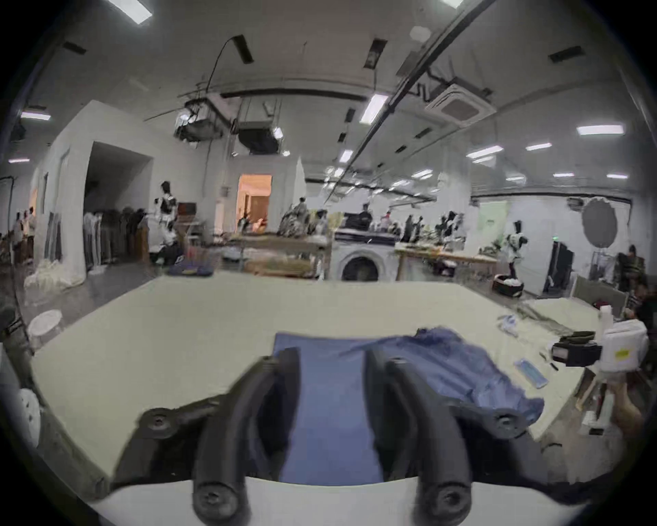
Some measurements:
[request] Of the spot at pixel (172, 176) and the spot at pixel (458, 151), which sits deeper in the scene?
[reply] spot at pixel (458, 151)
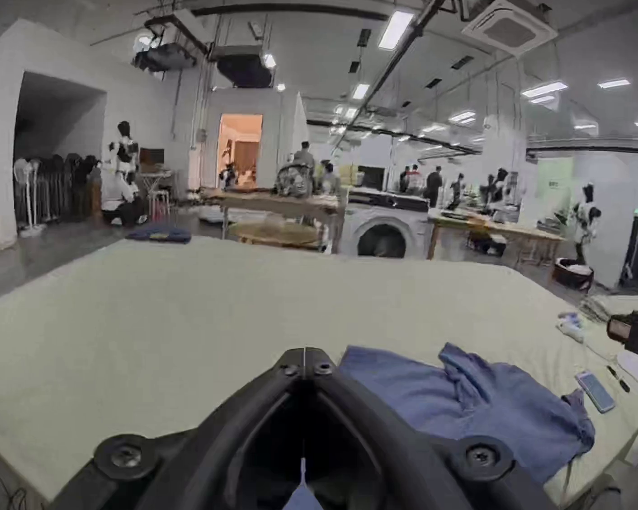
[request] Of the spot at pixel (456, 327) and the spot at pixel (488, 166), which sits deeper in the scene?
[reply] spot at pixel (488, 166)
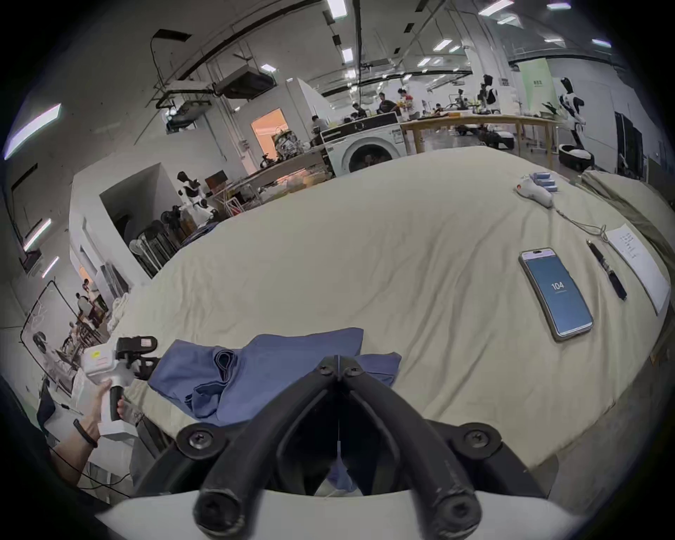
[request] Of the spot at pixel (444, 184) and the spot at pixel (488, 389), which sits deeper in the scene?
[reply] spot at pixel (444, 184)
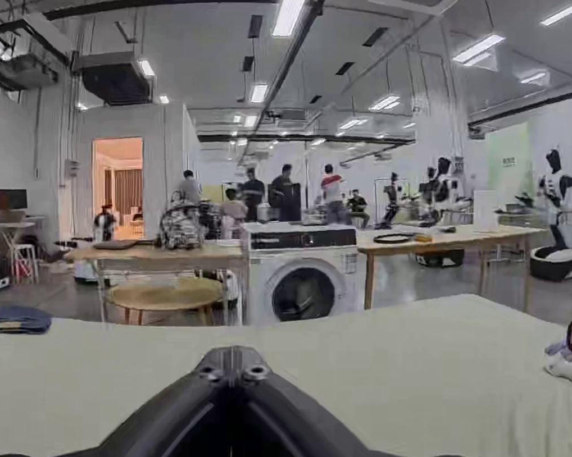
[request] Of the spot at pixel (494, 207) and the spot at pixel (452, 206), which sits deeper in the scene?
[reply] spot at pixel (452, 206)
